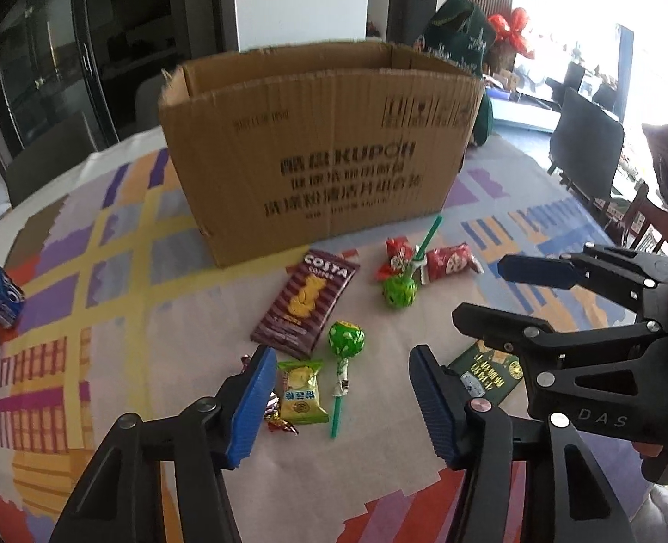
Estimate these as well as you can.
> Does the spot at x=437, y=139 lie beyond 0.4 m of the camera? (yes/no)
No.
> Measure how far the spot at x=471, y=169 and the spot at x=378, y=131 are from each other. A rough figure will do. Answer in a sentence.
The estimated distance from the spot at x=378, y=131 to the spot at x=471, y=169 is 0.23 m.
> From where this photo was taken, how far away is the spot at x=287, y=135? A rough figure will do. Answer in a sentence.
From where the picture was taken, the spot at x=287, y=135 is about 0.16 m away.
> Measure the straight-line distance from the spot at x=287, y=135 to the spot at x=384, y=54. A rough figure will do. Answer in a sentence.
The spot at x=287, y=135 and the spot at x=384, y=54 sit about 0.20 m from each other.
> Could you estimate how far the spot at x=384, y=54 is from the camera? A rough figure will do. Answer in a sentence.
Looking through the camera, the spot at x=384, y=54 is about 0.25 m away.
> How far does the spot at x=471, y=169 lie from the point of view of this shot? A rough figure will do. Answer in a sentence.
The z-distance from the camera to the spot at x=471, y=169 is 0.34 m.
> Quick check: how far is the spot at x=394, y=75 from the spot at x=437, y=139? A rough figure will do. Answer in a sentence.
The vector from the spot at x=394, y=75 to the spot at x=437, y=139 has a length of 0.07 m.
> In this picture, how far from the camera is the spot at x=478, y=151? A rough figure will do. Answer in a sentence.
The z-distance from the camera to the spot at x=478, y=151 is 0.38 m.
